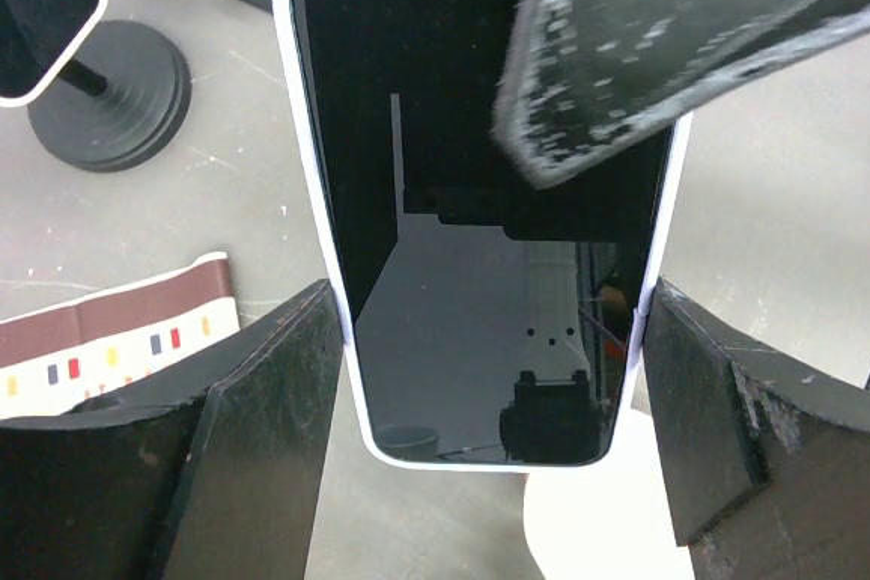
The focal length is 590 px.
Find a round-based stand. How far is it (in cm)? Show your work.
Pixel: (115, 128)
Endpoints: (66, 162), (169, 41)
Span in pixels = √((169 − 66)² + (162 − 41)²) = 159 px
Real span ≈ 10.9 cm
Distance from the camera = focal length × real span ÷ span in pixels = 590 × 10.9 ÷ 159 = 40.4 cm
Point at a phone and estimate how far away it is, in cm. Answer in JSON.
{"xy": [492, 294], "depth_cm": 13.5}
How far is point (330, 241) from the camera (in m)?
0.125
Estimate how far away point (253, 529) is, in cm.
9.0
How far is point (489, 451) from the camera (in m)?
0.167
